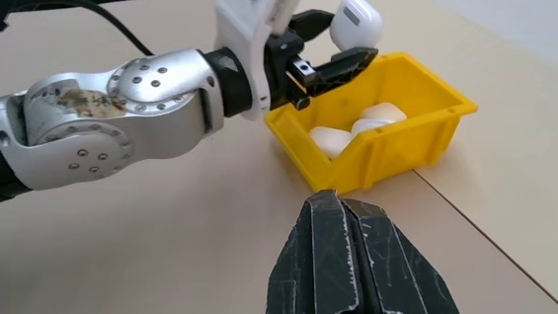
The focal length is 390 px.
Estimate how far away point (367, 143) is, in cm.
32.4
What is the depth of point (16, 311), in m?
0.263
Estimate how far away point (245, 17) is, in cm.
25.0
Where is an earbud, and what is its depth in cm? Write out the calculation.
Location: (357, 26)
Edge pixels: (335, 14), (380, 39)
Size in pixels = √((380 − 335)² + (39 − 14)²) = 51 px
Real size ≈ 4.3 cm
Distance from the camera = focal length × real size ÷ size in pixels = 390 × 4.3 ÷ 51 = 32.9 cm
